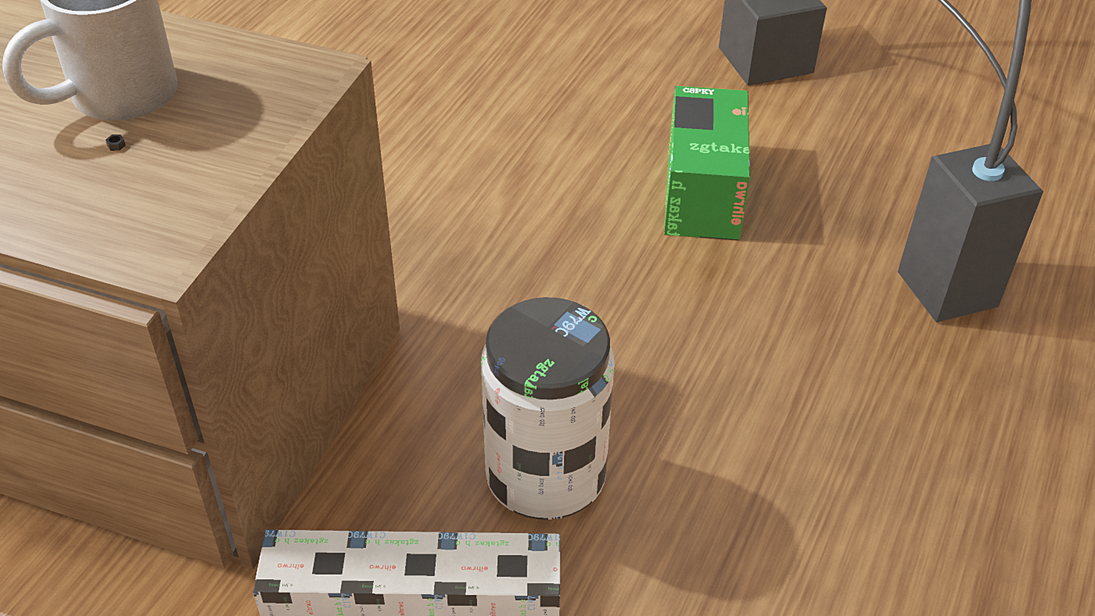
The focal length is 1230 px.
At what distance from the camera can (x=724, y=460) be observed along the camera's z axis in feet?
3.00

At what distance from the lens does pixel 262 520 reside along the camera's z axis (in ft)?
2.74

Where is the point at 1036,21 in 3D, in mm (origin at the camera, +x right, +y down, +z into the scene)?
(530, -310, 1334)

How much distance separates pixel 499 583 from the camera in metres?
0.80

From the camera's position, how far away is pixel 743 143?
106.0 centimetres

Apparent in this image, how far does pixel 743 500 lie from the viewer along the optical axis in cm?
88.7

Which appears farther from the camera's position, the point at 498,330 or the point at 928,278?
the point at 928,278

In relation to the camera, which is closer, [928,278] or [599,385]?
[599,385]

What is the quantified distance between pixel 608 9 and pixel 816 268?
17.22 inches

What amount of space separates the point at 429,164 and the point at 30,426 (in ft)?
1.56

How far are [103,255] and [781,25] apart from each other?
745 mm

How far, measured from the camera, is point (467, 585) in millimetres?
794

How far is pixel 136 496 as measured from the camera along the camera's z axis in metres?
0.80

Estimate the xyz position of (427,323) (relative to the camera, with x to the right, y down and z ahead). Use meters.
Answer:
(-0.098, 0.012, 1.007)

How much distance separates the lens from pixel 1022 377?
97.4cm

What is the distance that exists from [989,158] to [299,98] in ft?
1.70

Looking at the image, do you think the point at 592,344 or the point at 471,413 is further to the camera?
the point at 471,413
